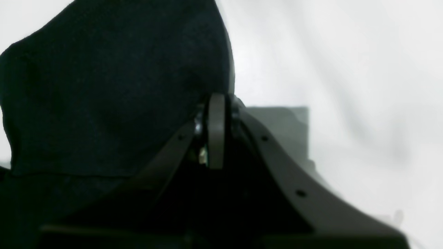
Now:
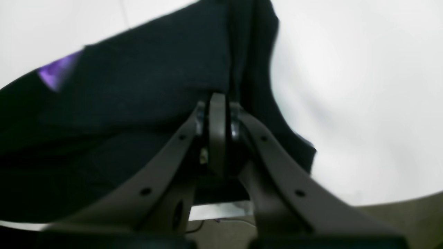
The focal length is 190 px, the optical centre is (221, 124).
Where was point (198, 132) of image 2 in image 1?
on the gripper
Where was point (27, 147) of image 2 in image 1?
out of view
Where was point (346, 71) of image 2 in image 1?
out of view
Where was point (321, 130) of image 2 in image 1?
out of view
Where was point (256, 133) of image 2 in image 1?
on the gripper
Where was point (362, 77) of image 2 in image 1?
out of view
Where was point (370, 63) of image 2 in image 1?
out of view
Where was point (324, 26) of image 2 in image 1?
out of view
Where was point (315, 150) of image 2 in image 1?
out of view
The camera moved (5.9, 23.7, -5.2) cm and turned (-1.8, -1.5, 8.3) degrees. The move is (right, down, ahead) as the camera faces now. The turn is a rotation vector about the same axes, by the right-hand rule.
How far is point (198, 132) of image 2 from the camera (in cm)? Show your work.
Match in image 1: it moves with the camera, so can't triangulate
Depth by eye ≈ 9.2 cm
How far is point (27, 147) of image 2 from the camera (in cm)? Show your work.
Match in image 1: out of view, so can't triangulate
Depth by eye ≈ 19.4 cm
